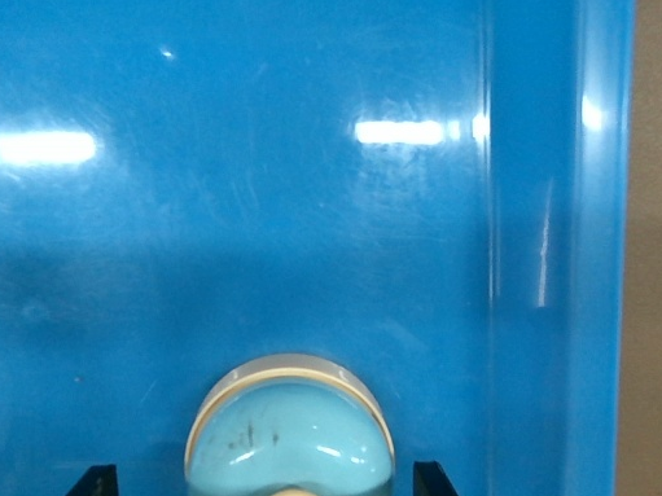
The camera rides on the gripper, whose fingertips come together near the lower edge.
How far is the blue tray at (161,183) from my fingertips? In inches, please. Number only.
3.8
